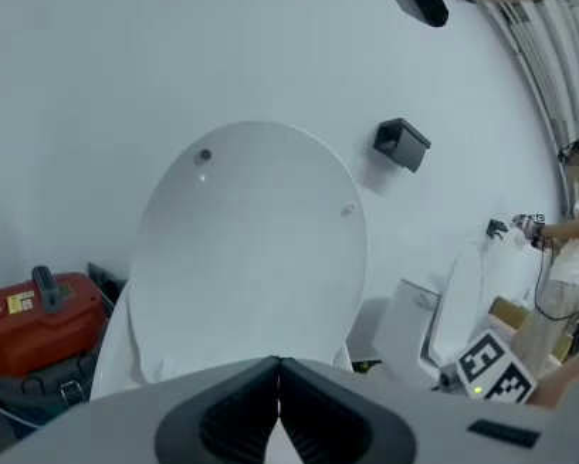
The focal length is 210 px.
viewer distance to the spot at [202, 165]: 0.28 m.
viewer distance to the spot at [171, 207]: 0.26 m.
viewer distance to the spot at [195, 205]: 0.27 m.
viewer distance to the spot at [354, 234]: 0.38 m.
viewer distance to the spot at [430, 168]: 0.85 m.
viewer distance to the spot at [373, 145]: 0.73 m.
